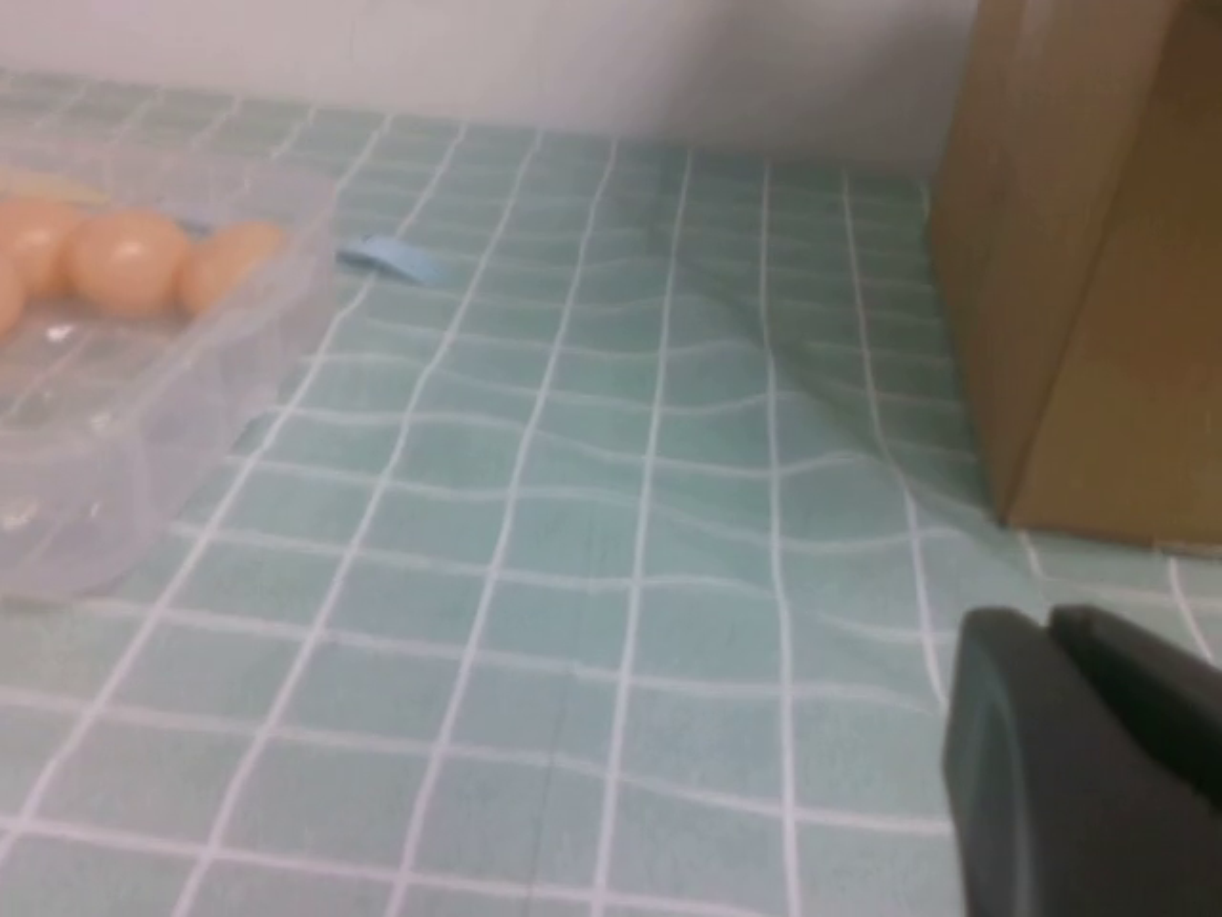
viewer distance to the cardboard box: 37.0 cm.
width (the egg near column 125, row 253): 4.4 cm.
